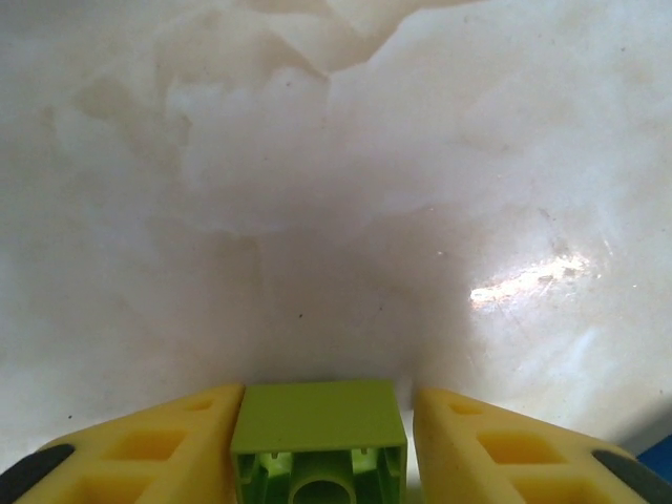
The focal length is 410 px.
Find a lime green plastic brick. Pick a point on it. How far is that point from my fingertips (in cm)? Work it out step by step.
Where the fingertips would meet: at (332, 406), depth: about 9.4 cm
Lime green plastic brick: at (326, 443), depth: about 7.3 cm
Forward = object depth - fingertip depth = 7.3 - 9.4 = -2.1 cm
Right of the fingertips: about -0.1 cm
Down from the fingertips: about -0.1 cm
Distance = sqrt(forward^2 + right^2 + down^2) = sqrt((-2.1)^2 + (-0.1)^2 + (-0.1)^2) = 2.1 cm
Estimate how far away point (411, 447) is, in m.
0.102
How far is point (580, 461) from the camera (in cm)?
6.1
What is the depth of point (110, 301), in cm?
8.8
